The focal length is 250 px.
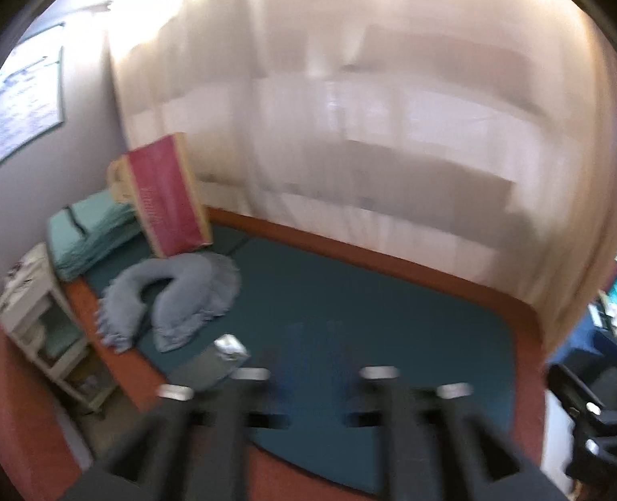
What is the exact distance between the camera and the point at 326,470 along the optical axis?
26.0 centimetres

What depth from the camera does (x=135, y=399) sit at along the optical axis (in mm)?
339

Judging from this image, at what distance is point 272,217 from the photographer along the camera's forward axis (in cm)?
84.9

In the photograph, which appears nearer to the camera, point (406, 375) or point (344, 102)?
point (406, 375)

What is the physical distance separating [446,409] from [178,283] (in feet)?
1.92

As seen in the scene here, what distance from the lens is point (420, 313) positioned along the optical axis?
20.07 inches

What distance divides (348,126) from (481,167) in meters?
0.33

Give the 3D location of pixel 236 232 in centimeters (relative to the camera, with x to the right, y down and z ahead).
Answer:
(-24.0, -6.0, 79.9)

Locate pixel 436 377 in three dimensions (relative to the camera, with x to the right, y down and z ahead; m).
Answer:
(0.244, 0.239, 0.378)

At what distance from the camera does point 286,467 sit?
270mm

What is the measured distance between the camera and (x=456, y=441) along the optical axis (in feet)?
0.14

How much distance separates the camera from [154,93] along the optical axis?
73.1cm

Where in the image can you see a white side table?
(37,321)

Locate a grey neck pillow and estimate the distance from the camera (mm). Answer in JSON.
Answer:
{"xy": [173, 297], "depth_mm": 499}

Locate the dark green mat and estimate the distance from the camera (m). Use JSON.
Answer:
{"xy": [374, 313], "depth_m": 0.519}

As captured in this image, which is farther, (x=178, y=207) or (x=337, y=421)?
(x=178, y=207)

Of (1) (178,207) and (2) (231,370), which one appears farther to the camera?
(1) (178,207)

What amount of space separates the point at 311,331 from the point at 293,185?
436 millimetres

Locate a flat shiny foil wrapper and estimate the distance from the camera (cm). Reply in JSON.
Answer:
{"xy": [211, 359], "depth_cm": 42.0}

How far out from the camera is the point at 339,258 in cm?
68.8

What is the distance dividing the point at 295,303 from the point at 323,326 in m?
0.09

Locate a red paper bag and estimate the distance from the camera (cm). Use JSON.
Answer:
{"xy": [165, 196], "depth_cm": 56.6}
